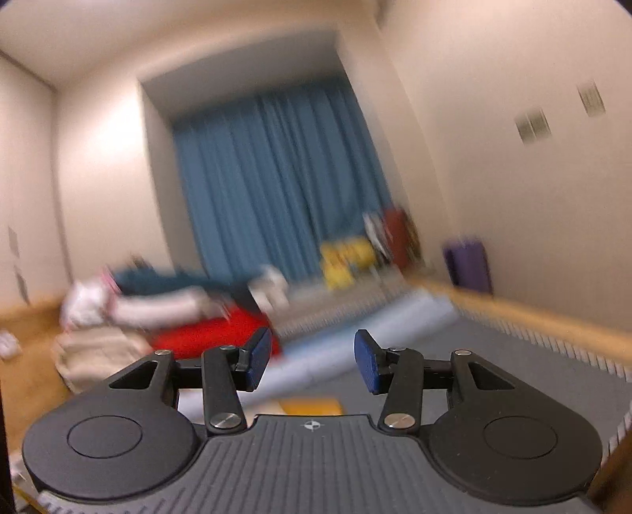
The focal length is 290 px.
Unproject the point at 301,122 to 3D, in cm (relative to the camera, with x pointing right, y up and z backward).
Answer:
(-10.0, 125.6, -236.9)

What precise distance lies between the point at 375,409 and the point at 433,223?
52.38 inches

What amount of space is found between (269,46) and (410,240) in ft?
5.643

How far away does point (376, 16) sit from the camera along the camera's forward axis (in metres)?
1.547

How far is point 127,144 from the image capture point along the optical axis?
1.565m

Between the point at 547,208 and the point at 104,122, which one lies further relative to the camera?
the point at 104,122

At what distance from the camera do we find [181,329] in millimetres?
1205

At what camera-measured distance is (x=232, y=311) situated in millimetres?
1334

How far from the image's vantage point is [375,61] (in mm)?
1668

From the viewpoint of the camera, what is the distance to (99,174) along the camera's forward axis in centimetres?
154.9

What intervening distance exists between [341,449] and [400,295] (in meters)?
1.701

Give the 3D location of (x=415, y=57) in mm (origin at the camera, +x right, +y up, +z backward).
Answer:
(621, 1272, -1389)

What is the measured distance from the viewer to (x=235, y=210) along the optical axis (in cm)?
233.9

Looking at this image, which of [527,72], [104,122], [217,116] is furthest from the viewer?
[217,116]

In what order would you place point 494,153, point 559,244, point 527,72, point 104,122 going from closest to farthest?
point 527,72, point 559,244, point 494,153, point 104,122

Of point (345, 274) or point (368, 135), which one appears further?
point (368, 135)

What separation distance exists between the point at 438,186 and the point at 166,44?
2.215 metres

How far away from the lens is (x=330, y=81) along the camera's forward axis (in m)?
2.371

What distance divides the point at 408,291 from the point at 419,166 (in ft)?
2.577

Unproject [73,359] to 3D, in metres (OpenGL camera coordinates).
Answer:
(-1.220, -0.477, -1.070)

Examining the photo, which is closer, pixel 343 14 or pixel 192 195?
pixel 343 14

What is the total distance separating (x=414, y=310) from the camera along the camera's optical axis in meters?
1.190

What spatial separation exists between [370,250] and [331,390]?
106.9 centimetres
